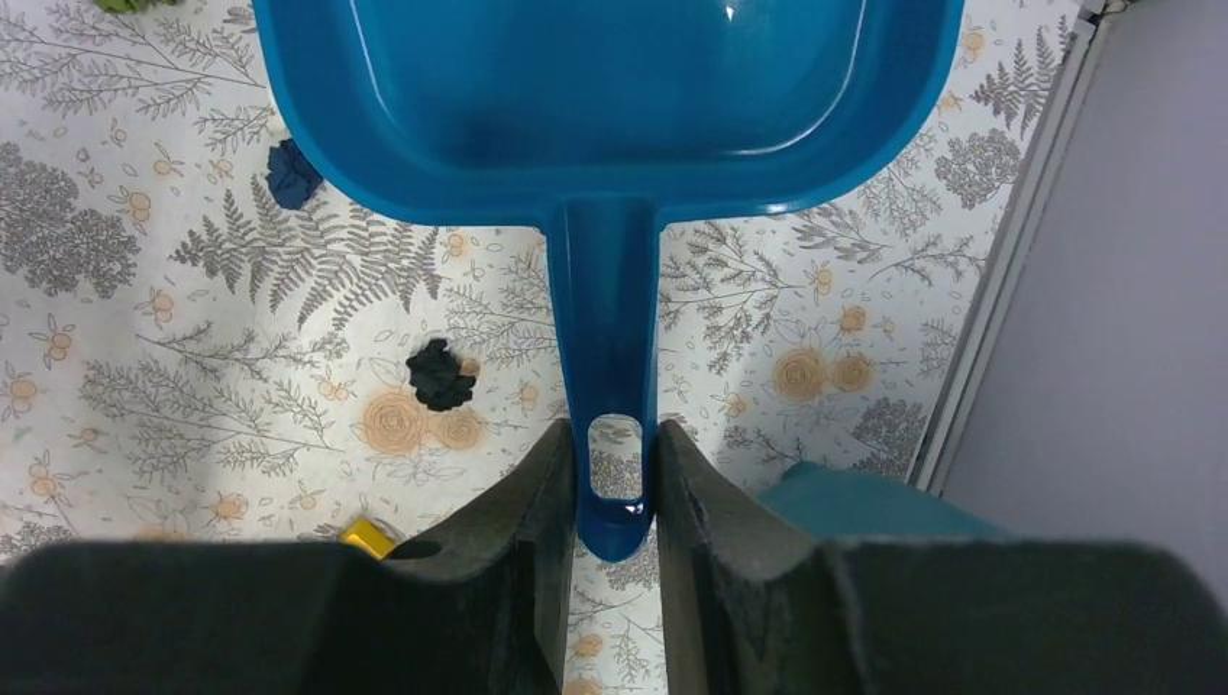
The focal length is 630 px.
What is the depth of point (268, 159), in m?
0.35
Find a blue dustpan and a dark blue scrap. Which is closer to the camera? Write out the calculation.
Blue dustpan: pixel (585, 119), depth ≈ 12.4 cm
Dark blue scrap: pixel (296, 180), depth ≈ 35.2 cm
Comparison: 12.4 < 35.2
Closer: blue dustpan
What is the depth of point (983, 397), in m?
0.49
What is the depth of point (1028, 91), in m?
0.45
